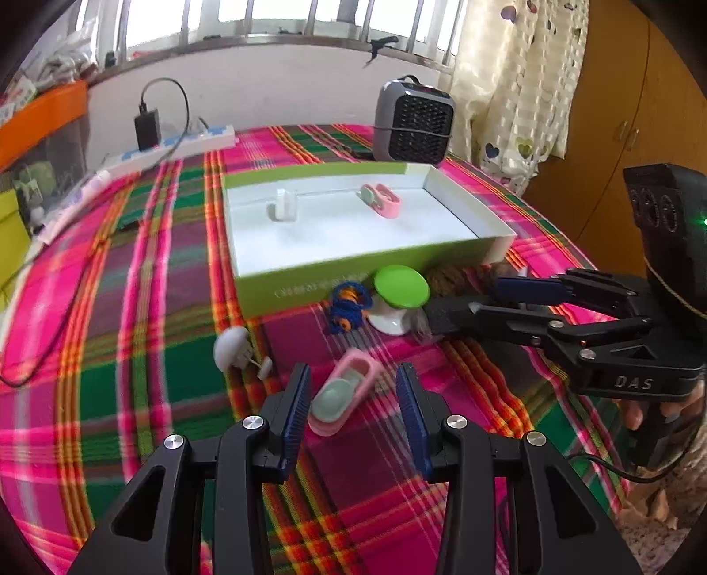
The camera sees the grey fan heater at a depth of 28.9 cm.
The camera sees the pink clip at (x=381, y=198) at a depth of 24.9 cm.
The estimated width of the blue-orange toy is 2.3 cm.
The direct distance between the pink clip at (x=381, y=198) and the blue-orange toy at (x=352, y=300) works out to 13.4 cm.
